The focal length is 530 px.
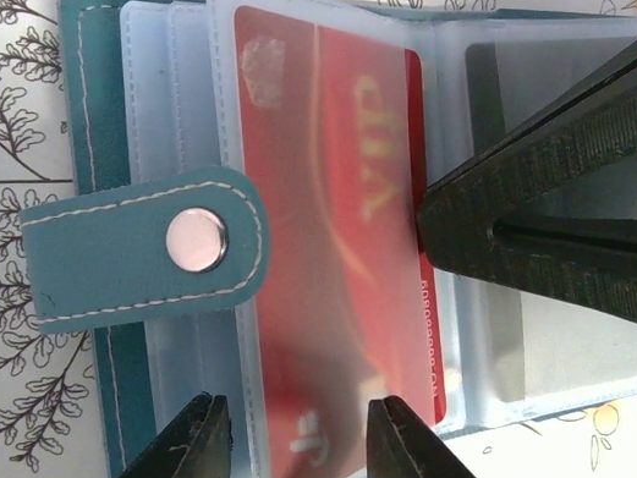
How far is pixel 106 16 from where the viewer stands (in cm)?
9.9

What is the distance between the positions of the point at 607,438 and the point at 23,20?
17.9 cm

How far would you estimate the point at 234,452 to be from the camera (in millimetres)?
101

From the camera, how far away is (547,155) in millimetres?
95

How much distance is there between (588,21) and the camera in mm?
132

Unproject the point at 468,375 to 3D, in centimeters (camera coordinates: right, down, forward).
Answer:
(3.6, 3.3, 12.9)

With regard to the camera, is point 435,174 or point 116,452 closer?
point 116,452

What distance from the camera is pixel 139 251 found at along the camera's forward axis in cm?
8.0

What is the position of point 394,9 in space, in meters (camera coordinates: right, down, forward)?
(0.018, -0.055, 0.127)

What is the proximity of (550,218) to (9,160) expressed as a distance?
0.365ft

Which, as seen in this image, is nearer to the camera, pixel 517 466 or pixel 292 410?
pixel 292 410

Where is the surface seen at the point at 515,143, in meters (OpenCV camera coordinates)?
(0.037, -0.018, 0.102)

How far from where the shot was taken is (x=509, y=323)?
0.125 metres

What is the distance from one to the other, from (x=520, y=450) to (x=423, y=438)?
3.28 inches

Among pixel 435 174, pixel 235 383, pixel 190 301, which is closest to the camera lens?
pixel 190 301

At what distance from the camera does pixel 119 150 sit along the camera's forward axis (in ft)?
0.327

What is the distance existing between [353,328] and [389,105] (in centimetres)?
4.7

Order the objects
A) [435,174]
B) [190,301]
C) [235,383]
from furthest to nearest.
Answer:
[435,174] > [235,383] > [190,301]

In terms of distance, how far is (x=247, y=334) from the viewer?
0.088m

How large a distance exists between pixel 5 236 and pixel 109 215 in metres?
0.030

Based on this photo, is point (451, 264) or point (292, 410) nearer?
point (292, 410)

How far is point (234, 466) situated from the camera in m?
0.102

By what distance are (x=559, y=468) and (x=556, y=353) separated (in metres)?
0.042
